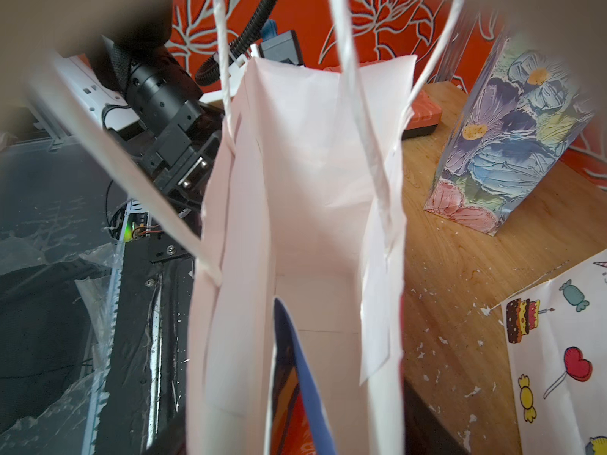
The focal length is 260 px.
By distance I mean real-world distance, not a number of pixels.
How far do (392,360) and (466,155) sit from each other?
35.7 cm

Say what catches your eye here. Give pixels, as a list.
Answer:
- red paper bag (312, 178)

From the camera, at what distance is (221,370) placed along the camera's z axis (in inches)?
3.30

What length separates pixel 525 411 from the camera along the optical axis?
0.26 metres

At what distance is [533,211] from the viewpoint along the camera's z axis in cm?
44.4

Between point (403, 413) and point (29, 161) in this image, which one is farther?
point (29, 161)

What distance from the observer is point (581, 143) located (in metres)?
0.51

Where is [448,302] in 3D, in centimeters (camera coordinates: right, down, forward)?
(19.5, 9.3, 34.6)

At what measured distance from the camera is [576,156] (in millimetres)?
524

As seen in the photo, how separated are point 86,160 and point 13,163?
0.471 ft

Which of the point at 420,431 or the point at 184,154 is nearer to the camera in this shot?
the point at 420,431

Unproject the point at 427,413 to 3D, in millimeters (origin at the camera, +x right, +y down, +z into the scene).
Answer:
(33, 46, 68)

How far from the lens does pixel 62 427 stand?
264 millimetres

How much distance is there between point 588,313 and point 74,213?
68.0 centimetres

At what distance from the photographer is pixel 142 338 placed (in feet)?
1.03

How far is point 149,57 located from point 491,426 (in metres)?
0.46

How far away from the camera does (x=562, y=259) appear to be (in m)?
0.39

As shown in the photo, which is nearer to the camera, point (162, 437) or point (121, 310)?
point (162, 437)
